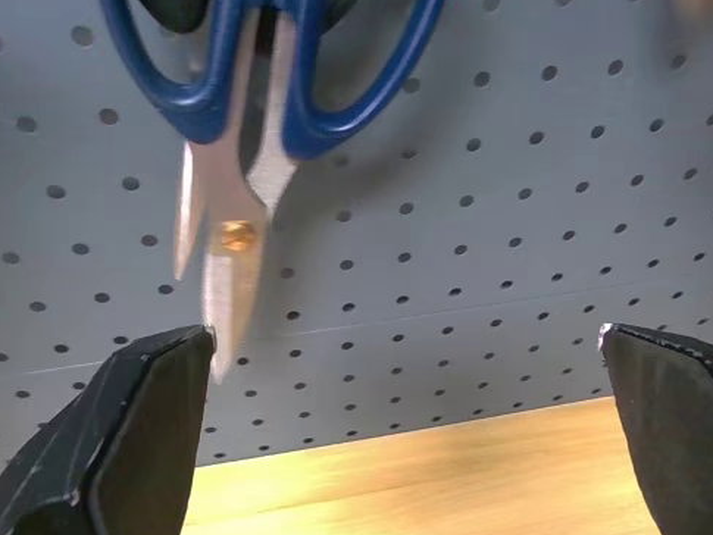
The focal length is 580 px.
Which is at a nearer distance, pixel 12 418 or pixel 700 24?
pixel 700 24

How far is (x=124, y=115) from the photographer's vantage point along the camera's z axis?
185 millimetres

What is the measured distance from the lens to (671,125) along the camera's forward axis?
0.737 feet

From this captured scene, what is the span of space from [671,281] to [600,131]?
10.2 cm

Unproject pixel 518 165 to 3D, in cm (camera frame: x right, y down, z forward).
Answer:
(6.2, -3.9, 22.5)

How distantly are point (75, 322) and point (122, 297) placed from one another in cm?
2.5

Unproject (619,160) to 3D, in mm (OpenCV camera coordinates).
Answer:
(105, -43, 231)

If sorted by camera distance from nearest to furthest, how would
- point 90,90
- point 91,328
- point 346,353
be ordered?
point 90,90
point 91,328
point 346,353

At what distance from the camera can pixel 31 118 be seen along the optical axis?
0.599ft

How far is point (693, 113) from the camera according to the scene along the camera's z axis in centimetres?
22.2

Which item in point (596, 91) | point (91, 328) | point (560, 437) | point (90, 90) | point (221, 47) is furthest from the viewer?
point (560, 437)

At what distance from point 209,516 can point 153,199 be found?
0.558 feet

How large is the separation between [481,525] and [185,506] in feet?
0.743

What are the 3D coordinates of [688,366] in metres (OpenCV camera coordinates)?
(0.047, 0.014, 0.080)

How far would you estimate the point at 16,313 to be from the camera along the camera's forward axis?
0.231 m

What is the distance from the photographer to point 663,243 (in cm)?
26.3

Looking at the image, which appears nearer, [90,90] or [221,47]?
[221,47]

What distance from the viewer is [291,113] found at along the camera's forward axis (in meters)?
0.151

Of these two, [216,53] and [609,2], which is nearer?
[216,53]

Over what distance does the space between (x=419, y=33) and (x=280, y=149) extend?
4.8 centimetres

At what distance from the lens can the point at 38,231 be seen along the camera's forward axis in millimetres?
209

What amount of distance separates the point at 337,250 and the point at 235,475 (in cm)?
14.6

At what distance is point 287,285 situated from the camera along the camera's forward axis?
0.798 feet
